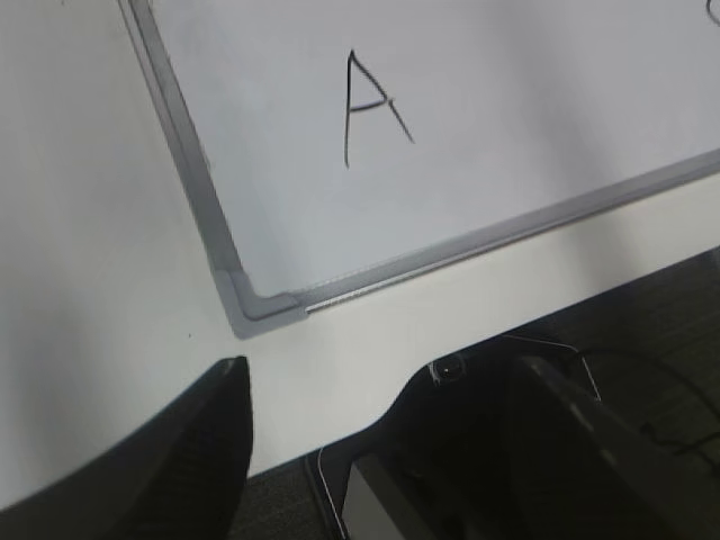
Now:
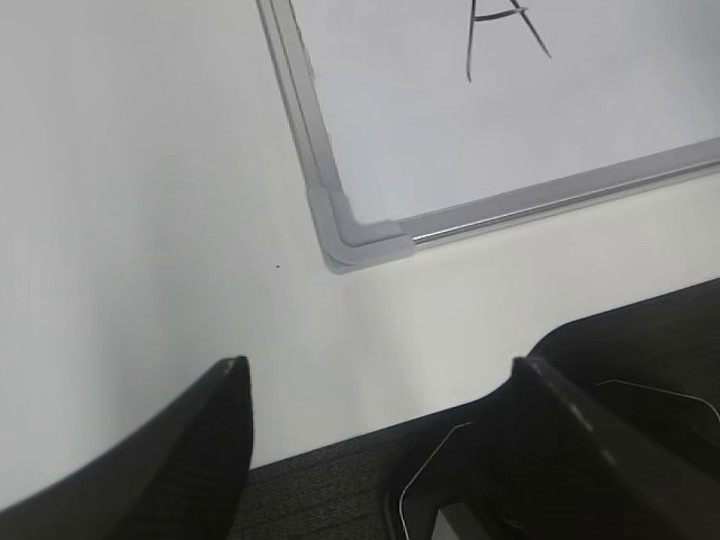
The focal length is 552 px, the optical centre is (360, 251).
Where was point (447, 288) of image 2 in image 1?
[335, 345]
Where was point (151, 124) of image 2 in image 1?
[61, 216]
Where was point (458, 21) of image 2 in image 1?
[335, 112]
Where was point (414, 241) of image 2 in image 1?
[307, 312]
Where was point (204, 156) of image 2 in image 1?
[114, 244]
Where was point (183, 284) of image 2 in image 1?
[107, 362]
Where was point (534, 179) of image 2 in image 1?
[402, 250]
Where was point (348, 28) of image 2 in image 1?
[239, 119]
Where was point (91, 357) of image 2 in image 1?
[30, 434]
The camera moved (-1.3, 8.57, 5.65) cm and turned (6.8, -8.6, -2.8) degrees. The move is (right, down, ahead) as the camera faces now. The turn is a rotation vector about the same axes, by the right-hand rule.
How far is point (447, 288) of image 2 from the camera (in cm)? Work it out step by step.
In image 1: (335, 345)
Lens distortion: small
With the camera's turn undone = (335, 345) rotated by (-6.8, 8.6, 2.8) degrees = (412, 415)
Disparity in y = 415 − 288 = 127 px
Pixels from centre = 415 − 251 = 164 px
Depth = (focal length × move down − pixels from centre × move ahead) ÷ disparity = (552 × 8.57 − 164 × 5.65) ÷ 127 = (4730.64 − 926.6) ÷ 127 = 3804.04 ÷ 127 = 30.0 cm
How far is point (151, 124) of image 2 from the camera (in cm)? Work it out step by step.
In image 1: (61, 216)
Lens distortion: small
With the camera's turn undone = (61, 216) rotated by (-6.8, 8.6, 2.8) degrees = (162, 270)
Disparity in y = 270 − 124 = 146 px
Pixels from centre = 270 − 251 = 19 px
Depth = (focal length × move down − pixels from centre × move ahead) ÷ disparity = (552 × 8.57 − 19 × 5.65) ÷ 146 = (4730.64 − 107.35) ÷ 146 = 4623.29 ÷ 146 = 31.7 cm
